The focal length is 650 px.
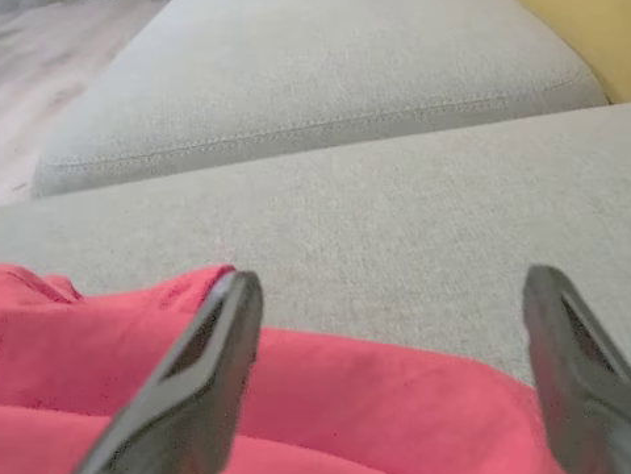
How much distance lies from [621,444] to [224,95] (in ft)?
1.923

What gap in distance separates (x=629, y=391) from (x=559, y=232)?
0.224 meters

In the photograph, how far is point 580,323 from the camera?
3.45 inches

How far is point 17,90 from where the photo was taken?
215.6cm

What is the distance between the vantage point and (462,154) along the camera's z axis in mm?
378

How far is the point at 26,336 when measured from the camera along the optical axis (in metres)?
0.192

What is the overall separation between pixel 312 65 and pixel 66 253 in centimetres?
36.0

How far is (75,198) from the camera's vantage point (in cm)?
41.8

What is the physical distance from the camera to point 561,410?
0.081 metres

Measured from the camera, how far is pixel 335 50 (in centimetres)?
64.9

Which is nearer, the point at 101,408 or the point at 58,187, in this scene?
the point at 101,408

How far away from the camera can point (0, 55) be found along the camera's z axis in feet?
8.733

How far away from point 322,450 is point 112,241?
0.694ft

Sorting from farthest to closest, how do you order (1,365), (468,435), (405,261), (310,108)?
(310,108)
(405,261)
(1,365)
(468,435)

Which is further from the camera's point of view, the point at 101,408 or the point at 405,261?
the point at 405,261

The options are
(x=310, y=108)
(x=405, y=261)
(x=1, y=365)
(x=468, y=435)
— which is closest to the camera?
(x=468, y=435)

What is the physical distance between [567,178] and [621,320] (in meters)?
0.120

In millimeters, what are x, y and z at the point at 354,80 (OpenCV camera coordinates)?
(36, -144, 599)

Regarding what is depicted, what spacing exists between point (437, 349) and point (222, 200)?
18.0 centimetres

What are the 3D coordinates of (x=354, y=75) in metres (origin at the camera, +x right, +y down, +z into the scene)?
(0.037, -0.150, 0.605)

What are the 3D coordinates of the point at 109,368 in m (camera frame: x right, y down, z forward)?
(-0.057, 0.037, 0.187)

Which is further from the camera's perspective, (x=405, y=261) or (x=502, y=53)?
(x=502, y=53)

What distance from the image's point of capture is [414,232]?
304 millimetres
